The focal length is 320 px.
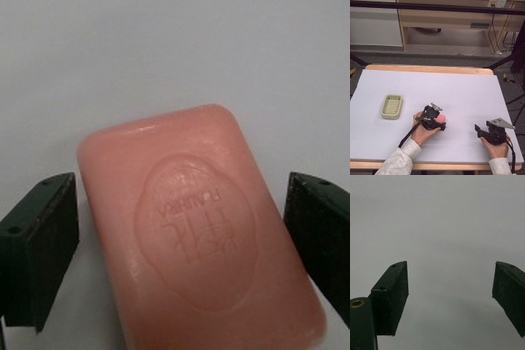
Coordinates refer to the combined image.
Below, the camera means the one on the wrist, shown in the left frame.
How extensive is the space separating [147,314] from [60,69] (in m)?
0.11

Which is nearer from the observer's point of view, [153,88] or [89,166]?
[89,166]

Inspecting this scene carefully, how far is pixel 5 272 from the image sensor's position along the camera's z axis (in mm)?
63

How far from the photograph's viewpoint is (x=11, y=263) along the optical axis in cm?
6.3

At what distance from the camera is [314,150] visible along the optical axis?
0.14m

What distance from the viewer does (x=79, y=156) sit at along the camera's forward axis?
0.10 metres

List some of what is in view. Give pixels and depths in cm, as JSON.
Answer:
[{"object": "pink soap bar", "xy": [199, 233], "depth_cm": 8.8}]

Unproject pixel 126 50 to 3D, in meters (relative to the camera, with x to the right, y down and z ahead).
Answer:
(-0.022, -0.056, 0.141)

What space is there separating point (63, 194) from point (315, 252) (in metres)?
0.07

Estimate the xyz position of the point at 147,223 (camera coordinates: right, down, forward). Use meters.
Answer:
(-0.008, 0.013, 0.087)

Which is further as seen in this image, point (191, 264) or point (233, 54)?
point (233, 54)

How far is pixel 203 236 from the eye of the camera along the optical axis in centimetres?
8.8

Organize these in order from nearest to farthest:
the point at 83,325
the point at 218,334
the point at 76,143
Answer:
the point at 218,334
the point at 83,325
the point at 76,143

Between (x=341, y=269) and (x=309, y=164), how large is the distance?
0.07m

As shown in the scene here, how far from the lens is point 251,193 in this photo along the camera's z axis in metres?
0.10

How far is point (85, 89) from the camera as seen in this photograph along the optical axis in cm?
13.1

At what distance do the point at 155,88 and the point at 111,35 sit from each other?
0.112ft

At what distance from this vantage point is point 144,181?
0.09m
